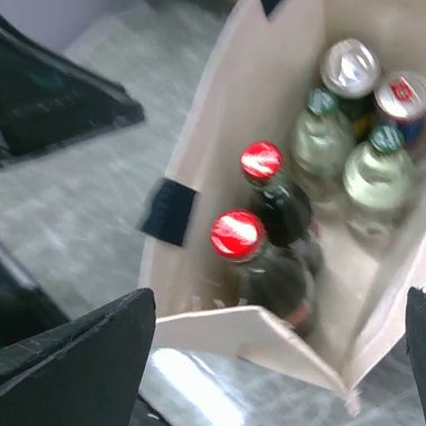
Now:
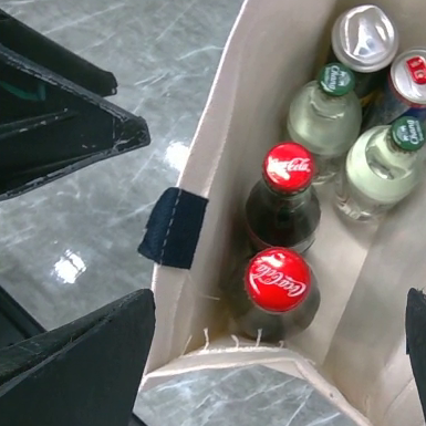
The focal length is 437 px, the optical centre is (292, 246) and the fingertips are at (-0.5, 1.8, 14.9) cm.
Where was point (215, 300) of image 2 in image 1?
[215, 285]
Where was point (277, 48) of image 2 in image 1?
[268, 80]
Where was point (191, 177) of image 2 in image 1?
[183, 173]
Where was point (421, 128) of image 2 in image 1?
[397, 134]
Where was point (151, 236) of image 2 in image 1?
[150, 218]
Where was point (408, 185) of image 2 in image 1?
[400, 191]
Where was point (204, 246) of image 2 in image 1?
[200, 234]
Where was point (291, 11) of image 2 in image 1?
[277, 49]
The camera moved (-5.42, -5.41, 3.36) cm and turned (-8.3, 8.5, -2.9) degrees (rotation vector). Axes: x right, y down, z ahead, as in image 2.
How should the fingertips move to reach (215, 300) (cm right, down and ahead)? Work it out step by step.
Same point in image 1: (215, 285)
Lens distortion: small
Without the rotation = (215, 285) rotated by (8.3, -8.5, 2.9) degrees = (146, 216)
Shift in y = 216 - 300 = -84 px
Pixels from centre = 216 - 246 = -30 px
Depth = (focal length * move down - pixels from centre * move ahead) / shift = (437 * (-5.41) - (-30) * 3.36) / (-84) = (-2364.17 - (-100.8)) / (-84) = -2263.37 / (-84) = 26.9 cm
Right of the camera = (x - centre x) * depth / focal length = (215 - 292) * 26.9 / 437 = -4.7 cm
Down from the camera = (y - centre y) * depth / focal length = (300 - 246) * 26.9 / 437 = 3.3 cm
Offset = (right, down, depth) - fingertips = (-4.7, 3.3, 26.9) - (-0.5, 1.8, 14.9) = (-4.2, 1.5, 12.0) cm
Between the fingers? no
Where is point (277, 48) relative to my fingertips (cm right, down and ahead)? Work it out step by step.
Same point in image 1: (268, 80)
Lens distortion: small
Without the rotation = (268, 80) rotated by (8.3, -8.5, 2.9) degrees = (209, -4)
Shift in x = 209 - 277 = -68 px
Pixels from centre = 209 - 292 = -83 px
Depth = (focal length * move right - pixels from centre * move ahead) / shift = (437 * (-5.42) - (-83) * 3.36) / (-68) = (-2368.54 - (-278.88)) / (-68) = -2089.66 / (-68) = 30.7 cm
Right of the camera ~ -1.1 cm
Down from the camera ~ -14.1 cm
Offset = (right, down, depth) - fingertips = (-1.1, -14.1, 30.7) - (-0.5, 1.8, 14.9) = (-0.6, -15.9, 15.8) cm
Between the fingers? no
